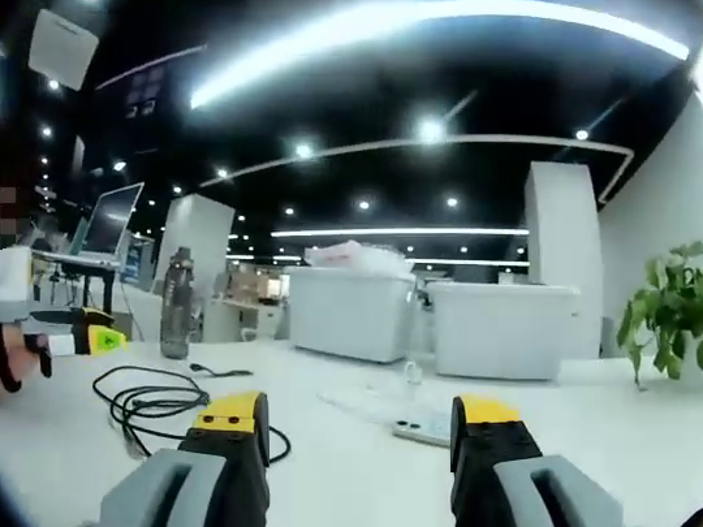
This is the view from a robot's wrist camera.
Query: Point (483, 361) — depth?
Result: 0.60 m
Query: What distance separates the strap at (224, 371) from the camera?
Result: 0.49 m
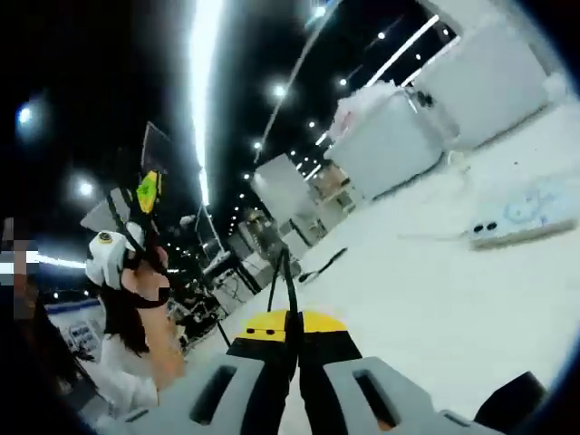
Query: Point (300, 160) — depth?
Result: 5.73 m
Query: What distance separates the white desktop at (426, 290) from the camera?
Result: 0.16 m
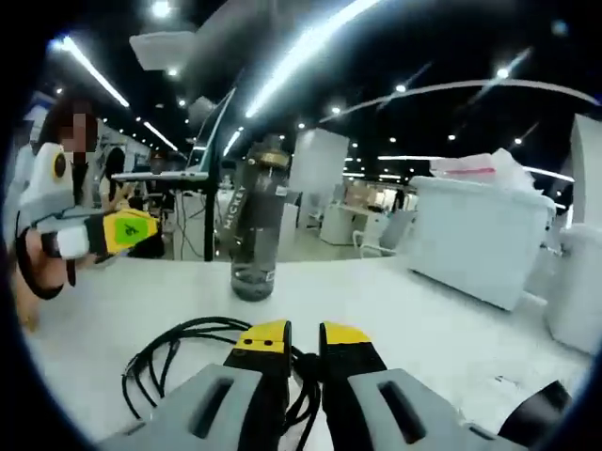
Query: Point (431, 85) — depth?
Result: 1.88 m
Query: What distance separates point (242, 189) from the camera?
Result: 0.23 m
